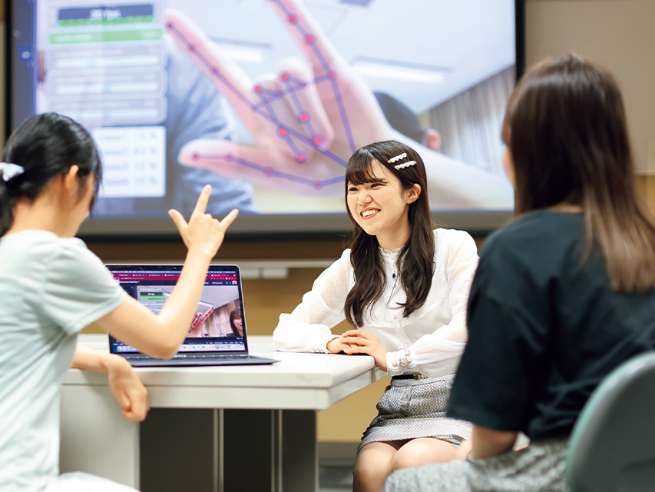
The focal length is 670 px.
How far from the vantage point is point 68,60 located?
3333 mm

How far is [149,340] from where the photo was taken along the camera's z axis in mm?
1131

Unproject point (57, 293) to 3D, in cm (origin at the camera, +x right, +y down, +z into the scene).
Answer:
(-42, 7, 104)

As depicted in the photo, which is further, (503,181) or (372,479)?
(503,181)

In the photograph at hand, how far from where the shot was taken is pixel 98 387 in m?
1.22

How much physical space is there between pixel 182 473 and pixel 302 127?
1.99 m

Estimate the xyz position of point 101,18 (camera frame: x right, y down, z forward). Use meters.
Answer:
(-1.12, -1.13, 3.31)

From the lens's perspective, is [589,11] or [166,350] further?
[589,11]

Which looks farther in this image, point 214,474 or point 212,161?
point 212,161

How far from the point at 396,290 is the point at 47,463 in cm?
104

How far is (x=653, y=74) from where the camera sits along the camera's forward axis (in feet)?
10.1

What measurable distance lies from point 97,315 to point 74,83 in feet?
8.57

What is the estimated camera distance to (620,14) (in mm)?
3109

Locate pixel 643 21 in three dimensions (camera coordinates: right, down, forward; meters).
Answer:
(1.44, -1.02, 3.09)

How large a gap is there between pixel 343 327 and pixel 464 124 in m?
1.11

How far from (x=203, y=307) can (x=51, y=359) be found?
0.44 meters

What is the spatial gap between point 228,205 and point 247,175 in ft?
0.57

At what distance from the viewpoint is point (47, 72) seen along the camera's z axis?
132 inches

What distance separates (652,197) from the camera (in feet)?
10.1

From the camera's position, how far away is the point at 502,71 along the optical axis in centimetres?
310

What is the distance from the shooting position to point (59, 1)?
131 inches

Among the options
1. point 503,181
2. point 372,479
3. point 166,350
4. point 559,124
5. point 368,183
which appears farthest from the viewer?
point 503,181

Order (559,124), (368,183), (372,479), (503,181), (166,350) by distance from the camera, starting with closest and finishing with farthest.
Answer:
(559,124)
(166,350)
(372,479)
(368,183)
(503,181)
